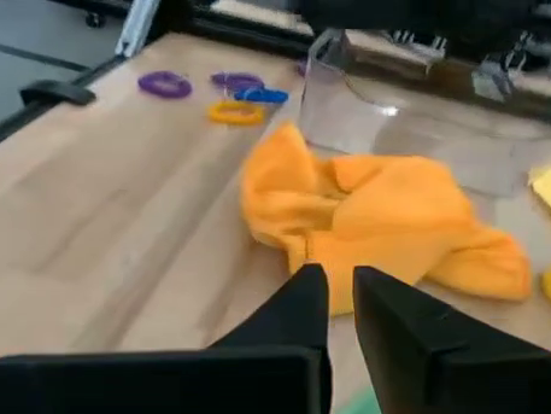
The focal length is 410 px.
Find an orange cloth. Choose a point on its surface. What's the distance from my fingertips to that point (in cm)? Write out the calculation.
Where the fingertips would meet: at (335, 285), depth ≈ 10.9 cm
Orange cloth: at (380, 223), depth ≈ 30.5 cm
Forward = object depth - fingertip depth = 30.5 - 10.9 = 19.6 cm
Right of the fingertips ≈ 5.2 cm
Down from the fingertips ≈ -1.3 cm
Total distance = sqrt(forward^2 + right^2 + down^2) = sqrt(19.6^2 + 5.2^2 + (-1.3)^2) = 20.3 cm
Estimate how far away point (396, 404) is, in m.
0.078
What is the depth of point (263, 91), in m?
0.463
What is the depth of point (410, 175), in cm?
33.6
